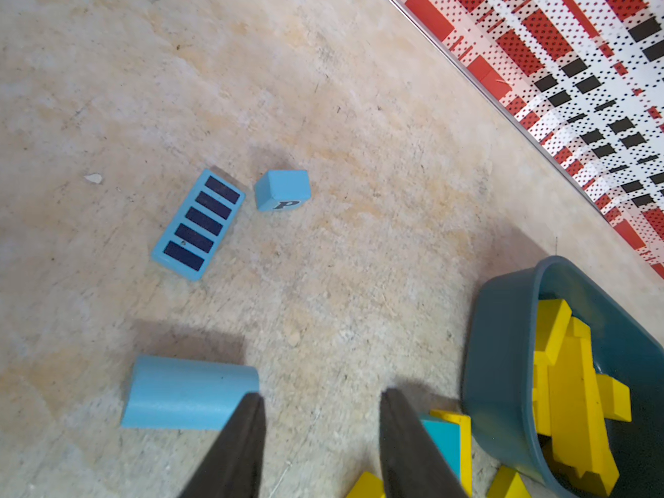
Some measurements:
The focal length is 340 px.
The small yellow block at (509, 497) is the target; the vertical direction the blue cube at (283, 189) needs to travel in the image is down.
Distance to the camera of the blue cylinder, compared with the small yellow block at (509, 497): closer.
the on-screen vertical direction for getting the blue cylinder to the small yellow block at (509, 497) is down
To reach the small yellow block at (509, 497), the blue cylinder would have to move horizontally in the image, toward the right.
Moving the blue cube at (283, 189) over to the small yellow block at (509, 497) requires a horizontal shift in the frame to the right.
